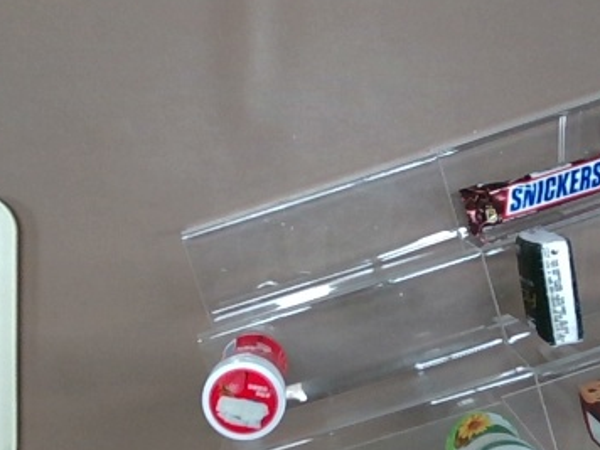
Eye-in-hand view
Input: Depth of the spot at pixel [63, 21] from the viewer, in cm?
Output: 58.1
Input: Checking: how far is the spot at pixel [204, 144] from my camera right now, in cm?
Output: 58.3
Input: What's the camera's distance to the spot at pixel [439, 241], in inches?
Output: 22.7
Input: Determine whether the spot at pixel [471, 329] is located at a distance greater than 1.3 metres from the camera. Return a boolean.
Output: False
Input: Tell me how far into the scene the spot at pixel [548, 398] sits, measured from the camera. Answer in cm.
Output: 48.0
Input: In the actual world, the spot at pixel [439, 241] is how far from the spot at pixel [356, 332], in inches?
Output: 4.2
